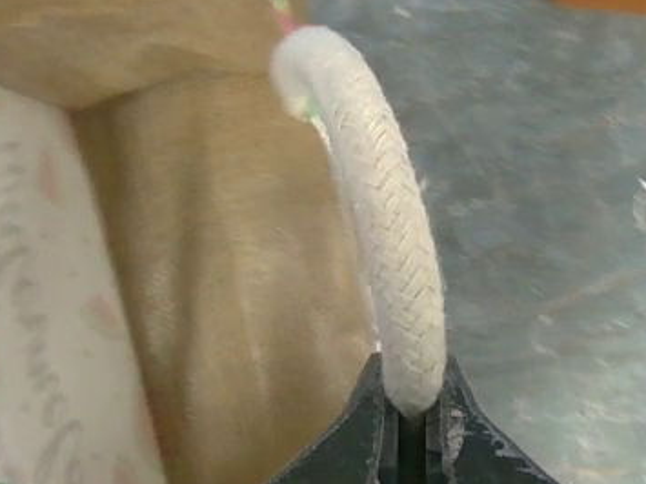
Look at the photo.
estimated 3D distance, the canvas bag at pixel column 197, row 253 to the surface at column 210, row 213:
2 cm
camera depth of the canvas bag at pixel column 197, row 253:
34 cm
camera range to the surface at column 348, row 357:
34 cm
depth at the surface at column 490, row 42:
35 cm
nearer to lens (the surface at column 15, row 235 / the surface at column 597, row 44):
The surface at column 15, row 235
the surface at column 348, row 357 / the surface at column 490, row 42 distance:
17 cm
